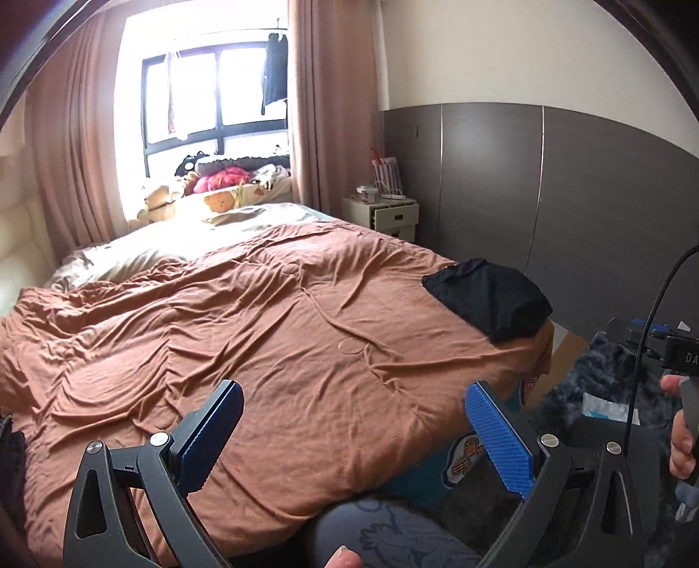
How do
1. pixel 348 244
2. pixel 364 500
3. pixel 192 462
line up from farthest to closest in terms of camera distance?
pixel 348 244
pixel 364 500
pixel 192 462

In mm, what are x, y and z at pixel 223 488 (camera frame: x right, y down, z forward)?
(-159, 232, 249)

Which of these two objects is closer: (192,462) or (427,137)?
(192,462)

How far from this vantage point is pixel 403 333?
515 millimetres

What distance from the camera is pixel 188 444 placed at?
0.070 metres

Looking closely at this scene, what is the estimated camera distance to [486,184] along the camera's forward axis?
126.8 centimetres

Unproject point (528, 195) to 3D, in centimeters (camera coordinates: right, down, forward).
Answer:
(91.3, -55.4, 107.0)

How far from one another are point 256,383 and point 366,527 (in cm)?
28.5

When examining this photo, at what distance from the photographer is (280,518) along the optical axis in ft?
0.730

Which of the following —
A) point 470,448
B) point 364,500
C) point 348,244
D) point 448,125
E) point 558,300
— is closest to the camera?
point 364,500

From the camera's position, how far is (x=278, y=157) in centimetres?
167.6

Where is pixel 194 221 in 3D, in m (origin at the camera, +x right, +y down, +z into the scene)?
(-0.856, -0.449, 1.242)

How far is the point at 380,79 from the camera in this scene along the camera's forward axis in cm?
150.5

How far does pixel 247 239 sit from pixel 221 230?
0.850ft

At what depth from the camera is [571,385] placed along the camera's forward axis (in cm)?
76.3

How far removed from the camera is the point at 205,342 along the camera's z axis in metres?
0.529

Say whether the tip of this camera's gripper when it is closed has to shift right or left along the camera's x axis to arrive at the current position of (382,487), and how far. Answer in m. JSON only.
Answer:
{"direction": "right", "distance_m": 0.044}

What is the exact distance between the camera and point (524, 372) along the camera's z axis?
0.439m

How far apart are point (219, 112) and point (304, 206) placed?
4.549 feet

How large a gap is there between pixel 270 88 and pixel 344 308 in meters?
1.971

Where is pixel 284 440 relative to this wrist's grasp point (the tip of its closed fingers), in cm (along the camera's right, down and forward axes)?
(-8.9, 15.1, 19.1)

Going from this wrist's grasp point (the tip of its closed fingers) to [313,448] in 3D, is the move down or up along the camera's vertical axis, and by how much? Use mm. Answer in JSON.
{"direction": "down", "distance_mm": 153}

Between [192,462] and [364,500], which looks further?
[364,500]

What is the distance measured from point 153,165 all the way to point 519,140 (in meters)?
2.708

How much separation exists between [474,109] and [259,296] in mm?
1496

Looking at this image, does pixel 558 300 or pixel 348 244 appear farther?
pixel 558 300

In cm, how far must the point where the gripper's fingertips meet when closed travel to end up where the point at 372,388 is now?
29.0
